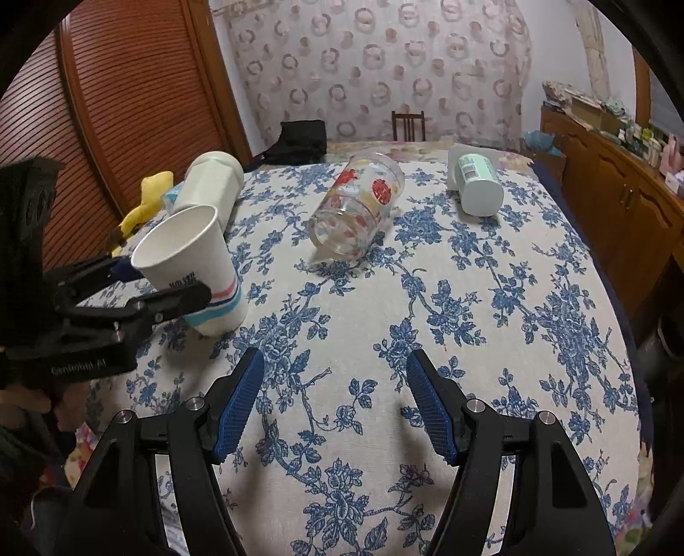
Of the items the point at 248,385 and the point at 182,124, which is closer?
the point at 248,385

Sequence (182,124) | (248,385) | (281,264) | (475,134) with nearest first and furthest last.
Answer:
(248,385) < (281,264) < (182,124) < (475,134)

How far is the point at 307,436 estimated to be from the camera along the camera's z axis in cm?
13.0

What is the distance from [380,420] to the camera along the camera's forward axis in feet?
0.43

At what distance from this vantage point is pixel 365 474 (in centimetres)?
11.0

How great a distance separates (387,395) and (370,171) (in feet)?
0.60

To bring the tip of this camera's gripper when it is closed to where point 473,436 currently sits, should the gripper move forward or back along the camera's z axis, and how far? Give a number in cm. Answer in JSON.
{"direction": "back", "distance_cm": 6.8}

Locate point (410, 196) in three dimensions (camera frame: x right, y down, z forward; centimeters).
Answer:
(8.9, -10.2, 29.0)

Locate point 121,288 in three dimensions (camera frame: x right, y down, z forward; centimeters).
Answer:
(-29.8, 0.7, 27.7)

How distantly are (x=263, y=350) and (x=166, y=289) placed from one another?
8.0cm

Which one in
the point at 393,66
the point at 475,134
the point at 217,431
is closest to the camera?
the point at 217,431

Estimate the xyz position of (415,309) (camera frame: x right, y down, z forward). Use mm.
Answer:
(57, 18, 180)

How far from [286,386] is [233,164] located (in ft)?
0.99

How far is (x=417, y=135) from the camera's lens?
5.700ft

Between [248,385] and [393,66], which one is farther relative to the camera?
[393,66]

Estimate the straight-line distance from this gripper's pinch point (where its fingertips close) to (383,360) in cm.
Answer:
4.2

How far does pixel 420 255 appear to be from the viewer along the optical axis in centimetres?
21.8

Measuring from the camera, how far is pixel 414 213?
0.26 m

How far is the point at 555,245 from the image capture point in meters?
0.19

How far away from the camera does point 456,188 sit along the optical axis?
0.926 feet

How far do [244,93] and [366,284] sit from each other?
7.870 feet

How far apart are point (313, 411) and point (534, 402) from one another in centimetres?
13.5

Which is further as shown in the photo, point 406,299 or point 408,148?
point 408,148

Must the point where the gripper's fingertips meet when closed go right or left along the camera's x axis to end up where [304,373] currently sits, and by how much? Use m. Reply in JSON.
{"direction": "left", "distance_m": 0.021}

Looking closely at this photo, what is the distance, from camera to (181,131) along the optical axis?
88.2 centimetres

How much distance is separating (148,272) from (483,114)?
215.6 centimetres

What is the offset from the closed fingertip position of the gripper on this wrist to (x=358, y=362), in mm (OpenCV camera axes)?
(13, 13, 30)
